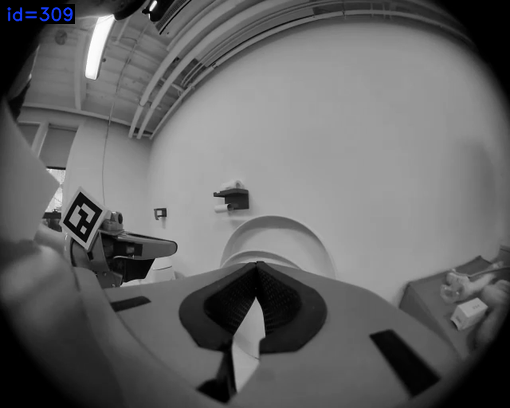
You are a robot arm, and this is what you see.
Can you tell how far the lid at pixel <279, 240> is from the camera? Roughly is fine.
33 centimetres

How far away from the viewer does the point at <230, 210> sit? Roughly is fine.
57 centimetres

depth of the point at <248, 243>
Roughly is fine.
38 centimetres

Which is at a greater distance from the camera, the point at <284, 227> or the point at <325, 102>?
the point at <325, 102>

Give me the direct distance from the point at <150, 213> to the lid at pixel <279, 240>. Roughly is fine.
208 centimetres

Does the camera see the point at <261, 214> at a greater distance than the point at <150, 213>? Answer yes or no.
no

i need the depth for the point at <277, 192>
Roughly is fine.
53 centimetres

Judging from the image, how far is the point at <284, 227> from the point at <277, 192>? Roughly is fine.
24 centimetres

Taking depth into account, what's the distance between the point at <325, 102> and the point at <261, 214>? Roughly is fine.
61 centimetres

